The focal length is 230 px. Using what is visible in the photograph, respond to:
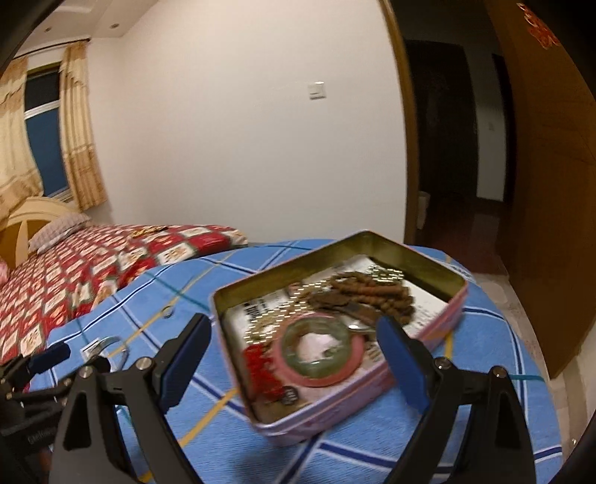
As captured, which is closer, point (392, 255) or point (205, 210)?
point (392, 255)

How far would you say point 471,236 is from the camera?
1.543 m

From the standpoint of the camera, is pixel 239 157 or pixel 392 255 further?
pixel 239 157

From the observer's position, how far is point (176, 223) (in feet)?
6.276

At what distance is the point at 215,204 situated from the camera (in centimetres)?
162.0

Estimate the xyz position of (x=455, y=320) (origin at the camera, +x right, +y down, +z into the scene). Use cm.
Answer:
(14.8, 6.0, 16.2)

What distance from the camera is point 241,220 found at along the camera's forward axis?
5.255 feet

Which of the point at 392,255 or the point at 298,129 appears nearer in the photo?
the point at 392,255

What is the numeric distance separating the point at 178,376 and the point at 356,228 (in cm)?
132.3

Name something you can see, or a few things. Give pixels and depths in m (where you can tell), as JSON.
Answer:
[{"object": "wooden door", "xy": [539, 185]}, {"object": "blue plaid cloth", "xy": [372, 439], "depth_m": 0.109}, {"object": "pink tin", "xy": [428, 335], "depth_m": 0.136}, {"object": "brown bead string", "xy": [372, 292]}, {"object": "gold chain", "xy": [387, 273]}, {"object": "open doorway", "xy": [440, 148], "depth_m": 2.025}]

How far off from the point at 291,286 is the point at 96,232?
1.305 m

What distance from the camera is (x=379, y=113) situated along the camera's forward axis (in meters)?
0.937

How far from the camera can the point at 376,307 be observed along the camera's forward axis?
19.8cm

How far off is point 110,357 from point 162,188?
1969 mm

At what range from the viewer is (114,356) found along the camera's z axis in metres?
0.194

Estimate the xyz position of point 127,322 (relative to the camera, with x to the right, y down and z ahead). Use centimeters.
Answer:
(-22.6, 9.4, 24.6)

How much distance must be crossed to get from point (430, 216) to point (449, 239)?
0.522 m

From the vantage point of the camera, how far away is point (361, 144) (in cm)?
105.9
